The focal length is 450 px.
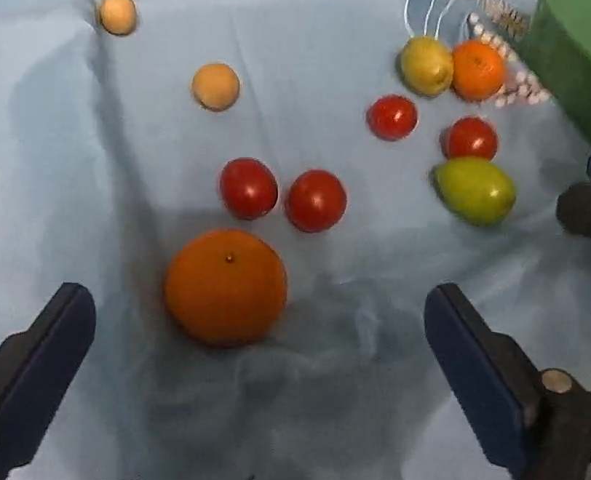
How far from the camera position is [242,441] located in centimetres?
13.7

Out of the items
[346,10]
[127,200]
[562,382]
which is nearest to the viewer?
[562,382]

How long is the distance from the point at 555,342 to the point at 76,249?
234 mm

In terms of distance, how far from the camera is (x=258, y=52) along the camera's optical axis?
0.887 feet

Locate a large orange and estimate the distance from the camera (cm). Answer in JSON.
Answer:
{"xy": [226, 287], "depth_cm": 15.0}

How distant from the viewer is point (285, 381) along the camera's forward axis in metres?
0.152

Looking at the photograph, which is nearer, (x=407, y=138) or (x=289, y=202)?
(x=289, y=202)

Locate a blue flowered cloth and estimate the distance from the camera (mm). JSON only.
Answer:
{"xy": [9, 143], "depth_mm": 195}

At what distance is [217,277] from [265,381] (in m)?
0.040

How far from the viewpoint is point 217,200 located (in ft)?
0.690

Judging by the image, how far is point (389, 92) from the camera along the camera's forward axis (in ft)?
0.903

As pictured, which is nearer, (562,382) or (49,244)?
(562,382)

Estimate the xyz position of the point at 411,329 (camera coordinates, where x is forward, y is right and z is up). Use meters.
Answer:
(0.187, 0.050, -0.040)

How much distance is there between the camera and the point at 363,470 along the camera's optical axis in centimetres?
14.9

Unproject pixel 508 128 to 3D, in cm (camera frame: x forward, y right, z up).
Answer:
(27.2, 14.6, 7.0)

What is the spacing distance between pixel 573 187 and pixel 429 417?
103mm

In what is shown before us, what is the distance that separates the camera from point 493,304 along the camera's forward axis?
0.187m

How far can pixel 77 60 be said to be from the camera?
0.650ft

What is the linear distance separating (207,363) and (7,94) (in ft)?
0.619
